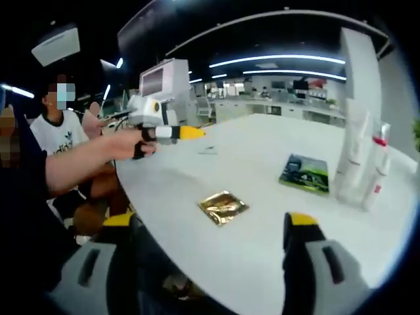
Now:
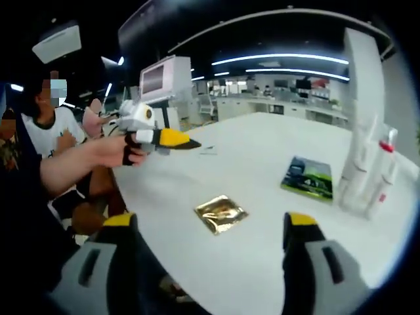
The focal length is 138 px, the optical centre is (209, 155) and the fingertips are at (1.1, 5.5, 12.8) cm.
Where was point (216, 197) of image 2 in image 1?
[218, 193]
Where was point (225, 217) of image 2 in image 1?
[227, 210]
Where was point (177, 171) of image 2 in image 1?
[180, 169]
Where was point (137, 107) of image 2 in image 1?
[145, 101]
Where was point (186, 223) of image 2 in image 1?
[190, 217]
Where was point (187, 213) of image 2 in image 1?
[191, 207]
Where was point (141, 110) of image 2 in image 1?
[149, 104]
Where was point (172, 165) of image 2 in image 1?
[175, 163]
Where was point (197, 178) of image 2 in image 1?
[199, 176]
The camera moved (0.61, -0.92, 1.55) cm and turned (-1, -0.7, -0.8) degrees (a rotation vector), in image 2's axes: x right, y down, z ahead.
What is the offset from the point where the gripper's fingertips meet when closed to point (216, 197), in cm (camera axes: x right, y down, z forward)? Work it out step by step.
Match in image 1: (218, 193)
Lens distortion: small
With the camera's turn undone = (218, 193) rotated by (1, 0.7, 0.8) degrees = (219, 191)
Parallax in y = 191 - 197 = -6 px, too small to triangulate
Depth ≈ 23.4 cm
Right of the camera ≈ 1.3 cm
Down from the camera ≈ 7.4 cm
Offset = (right, down, depth) - fingertips = (1.3, 7.4, 23.4) - (1.1, 5.5, 12.8) = (0.2, 1.9, 10.6) cm
Between the fingers? no
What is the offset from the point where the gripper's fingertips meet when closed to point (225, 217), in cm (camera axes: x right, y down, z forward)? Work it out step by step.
Match in image 1: (227, 210)
Lens distortion: small
With the camera's turn undone = (227, 210) rotated by (1, 0.7, 0.8) degrees = (228, 208)
Parallax in y = 208 - 217 = -9 px, too small to triangulate
Depth ≈ 19.2 cm
Right of the camera ≈ 2.3 cm
Down from the camera ≈ 9.3 cm
Offset = (right, down, depth) - fingertips = (2.3, 9.3, 19.2) - (1.1, 5.5, 12.8) = (1.2, 3.8, 6.4) cm
Between the fingers? no
